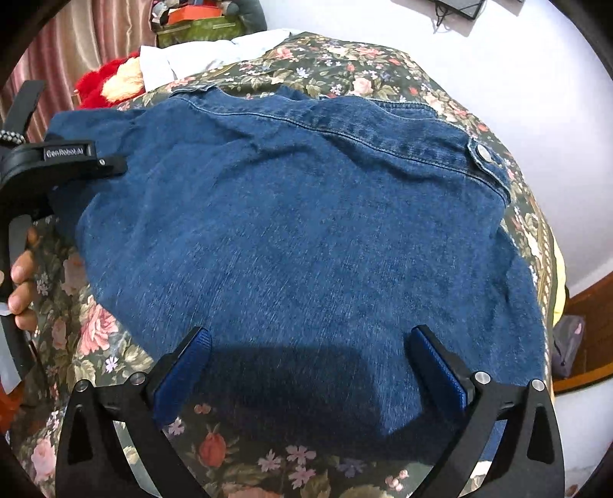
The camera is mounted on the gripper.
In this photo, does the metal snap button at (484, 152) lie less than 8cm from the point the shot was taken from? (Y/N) N
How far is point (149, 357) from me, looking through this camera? Around 12.1cm.
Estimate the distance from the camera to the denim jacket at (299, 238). Its depth is about 15.2cm.
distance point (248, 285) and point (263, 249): Close to 2.5cm.
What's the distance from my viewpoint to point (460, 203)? Estimated at 15.0cm.
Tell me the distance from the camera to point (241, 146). About 17.9cm.
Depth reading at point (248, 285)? That's 13.2cm.
